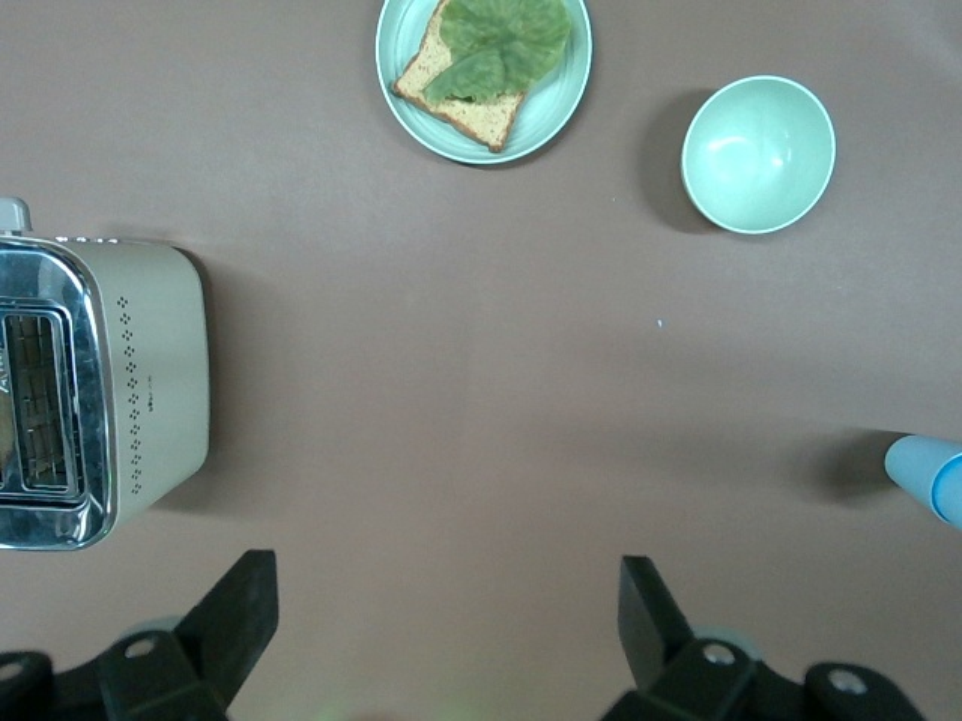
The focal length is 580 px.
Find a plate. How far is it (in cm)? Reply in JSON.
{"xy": [549, 105], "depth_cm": 55.1}
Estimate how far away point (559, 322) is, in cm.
60.0
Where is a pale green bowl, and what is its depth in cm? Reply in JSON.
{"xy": [759, 141], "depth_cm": 54.7}
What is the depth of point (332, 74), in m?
0.562
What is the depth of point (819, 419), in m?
0.611
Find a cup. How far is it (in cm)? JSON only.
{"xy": [923, 464], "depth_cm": 54.8}
